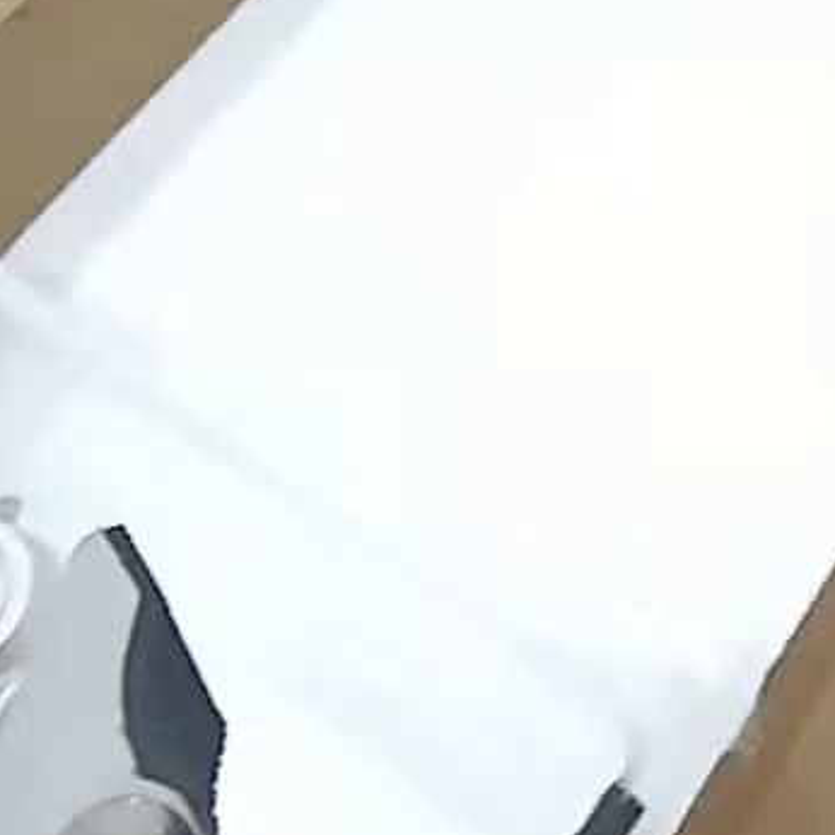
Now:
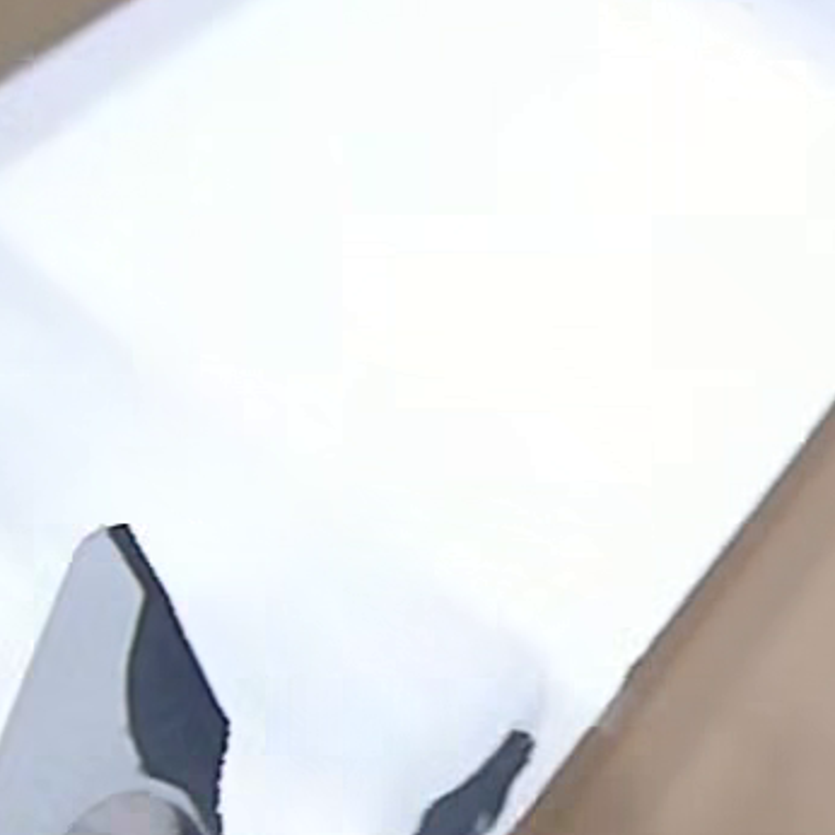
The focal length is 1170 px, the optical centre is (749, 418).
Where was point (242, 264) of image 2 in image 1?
[352, 281]
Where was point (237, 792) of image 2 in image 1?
out of view
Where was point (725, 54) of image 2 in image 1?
out of view
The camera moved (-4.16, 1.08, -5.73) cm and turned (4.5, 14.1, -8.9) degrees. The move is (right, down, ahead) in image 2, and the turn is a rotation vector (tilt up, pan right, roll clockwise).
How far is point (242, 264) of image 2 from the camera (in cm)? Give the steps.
Same point in image 1: (352, 281)
Lens distortion: small
Without the rotation = (352, 281) rotated by (-4.5, -14.1, 8.9) degrees = (24, 272)
Disparity in x = 24 - 242 = -218 px
Pixels from centre = 24 - 749 = -725 px
Depth = (focal length × move right - pixels from centre × move ahead) / disparity = (1170 × (-4.16) - (-725) × (-5.73)) / (-218) = (-4867.2 - 4154.25) / (-218) = -9021.45 / (-218) = 41.4 cm
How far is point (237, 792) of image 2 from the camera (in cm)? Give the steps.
Same point in image 1: out of view, so can't triangulate
Depth by eye ≈ 34.0 cm
